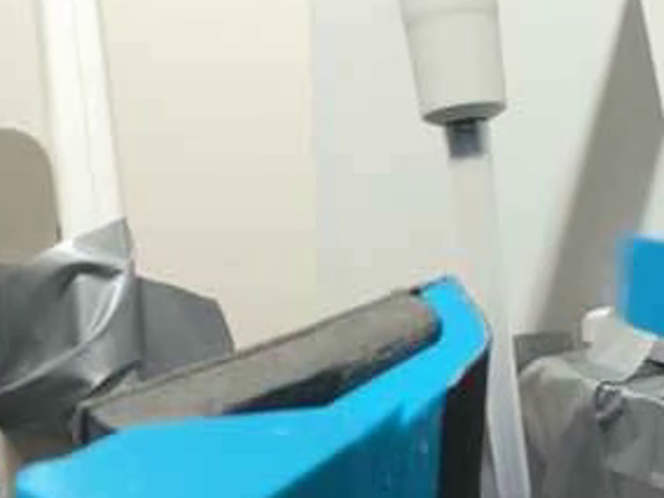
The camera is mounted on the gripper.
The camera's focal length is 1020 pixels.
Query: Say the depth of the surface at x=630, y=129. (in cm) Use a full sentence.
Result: Measured from the camera, the surface at x=630, y=129 is 50.4 cm away.
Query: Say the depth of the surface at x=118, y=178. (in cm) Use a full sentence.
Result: Measured from the camera, the surface at x=118, y=178 is 32.9 cm away.
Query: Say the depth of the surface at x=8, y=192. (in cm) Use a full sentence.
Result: Measured from the camera, the surface at x=8, y=192 is 31.7 cm away.
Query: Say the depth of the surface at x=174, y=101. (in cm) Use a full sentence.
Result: Measured from the camera, the surface at x=174, y=101 is 98.2 cm away.
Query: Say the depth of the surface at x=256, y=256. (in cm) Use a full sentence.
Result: Measured from the camera, the surface at x=256, y=256 is 102.8 cm away.
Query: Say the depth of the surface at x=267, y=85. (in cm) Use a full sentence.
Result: Measured from the camera, the surface at x=267, y=85 is 102.1 cm away.
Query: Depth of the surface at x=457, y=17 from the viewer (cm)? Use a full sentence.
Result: The surface at x=457, y=17 appears at a camera distance of 36.4 cm.
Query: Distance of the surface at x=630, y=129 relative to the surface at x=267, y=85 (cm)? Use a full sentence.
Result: The surface at x=630, y=129 lies at a distance from the surface at x=267, y=85 of about 56.9 cm.
